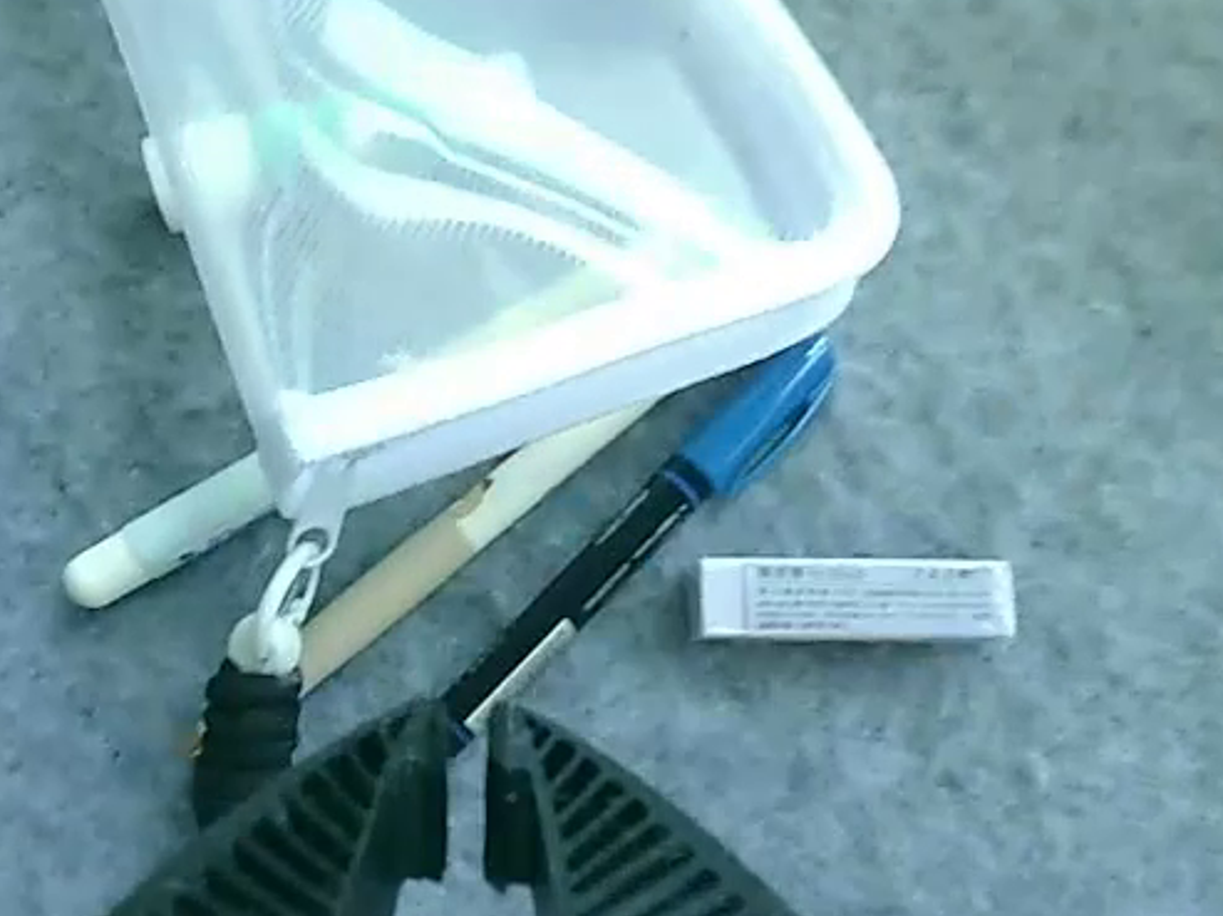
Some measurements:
Give the true size of the small white rectangular eraser near (854, 601) along its longest axis. Answer: 60 mm
I want to know how far the blue pen near (626, 542) is from the cream-coloured stick near (422, 557). Answer: 40 mm
How wide is the small white rectangular eraser near (854, 601) where the fingers would close on it? Answer: 15 mm
Compute the depth of the small white rectangular eraser near (854, 601) in camera coordinates. Answer: 209 mm
